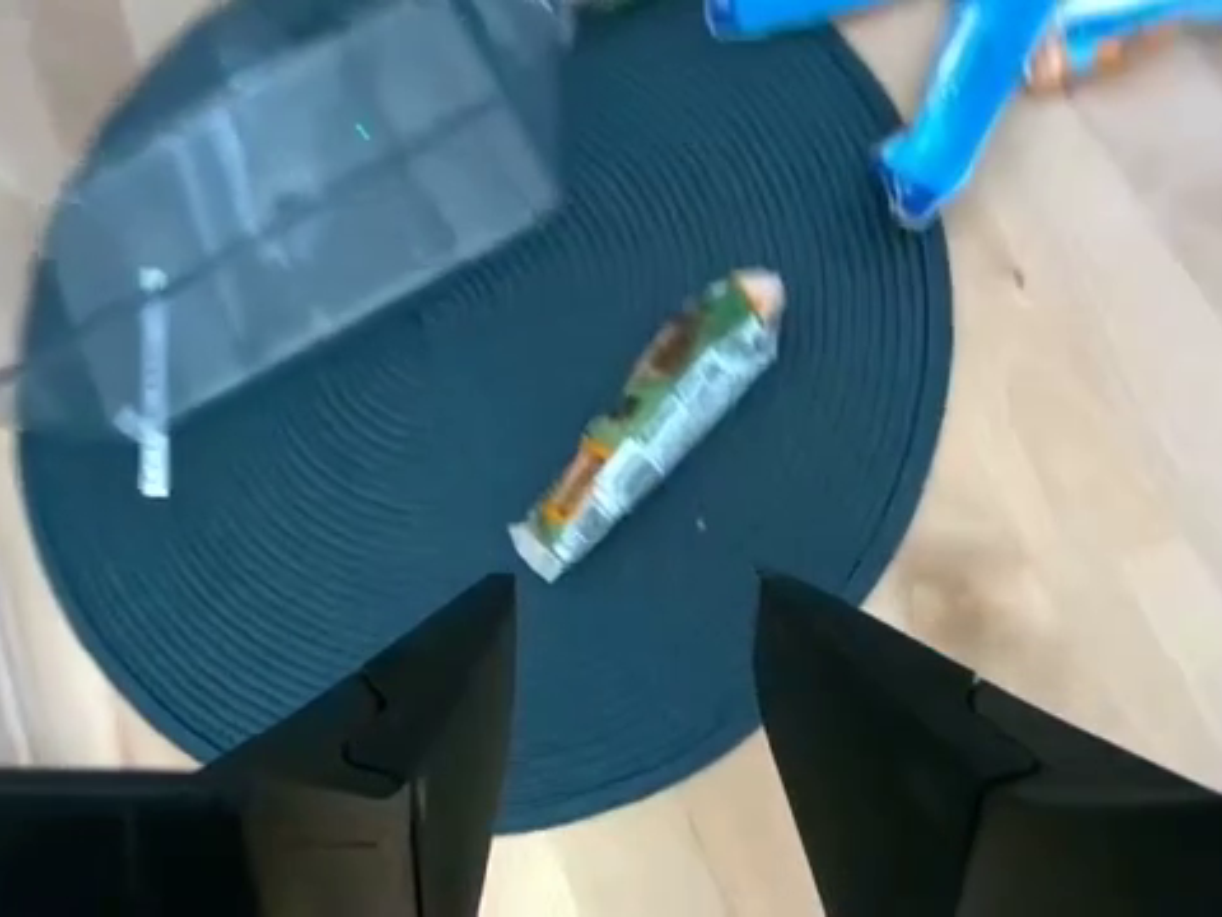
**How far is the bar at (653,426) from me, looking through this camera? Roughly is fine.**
Around 277 millimetres.

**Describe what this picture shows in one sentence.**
A wrapped item that looks like a snack bar lies on a dark blue round mat on a wooden table, with a clear plastic object, some bright blue objects and black gripper jaws around it.

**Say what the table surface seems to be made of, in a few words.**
Light-coloured wood

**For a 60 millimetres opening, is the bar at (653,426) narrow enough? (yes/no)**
Yes

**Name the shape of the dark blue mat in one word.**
Round

